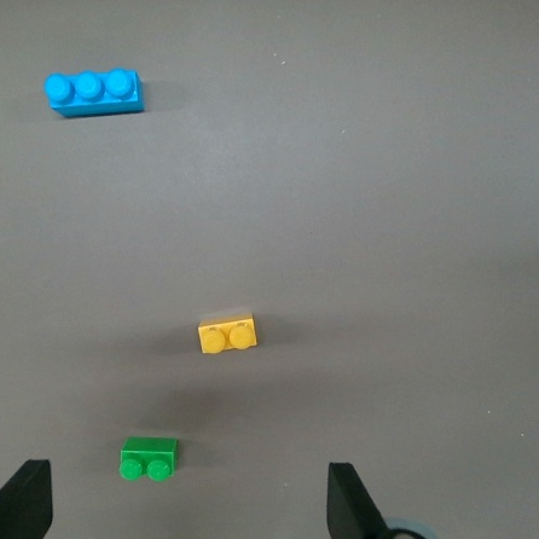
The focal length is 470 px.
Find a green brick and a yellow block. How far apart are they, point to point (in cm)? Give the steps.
Green brick: at (151, 456), depth ~ 54.7 cm
Yellow block: at (221, 335), depth ~ 51.4 cm
Offset in the image plane ~ 16.6 cm
Depth offset = 54.7 - 51.4 = 3.3 cm
Total distance = sqrt(offset in the image plane**2 + depth offset**2) = sqrt(16.6**2 + 3.3**2) = 16.9 cm
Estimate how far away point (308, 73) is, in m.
0.519
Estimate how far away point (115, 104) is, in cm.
49.9
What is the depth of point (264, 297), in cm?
55.7
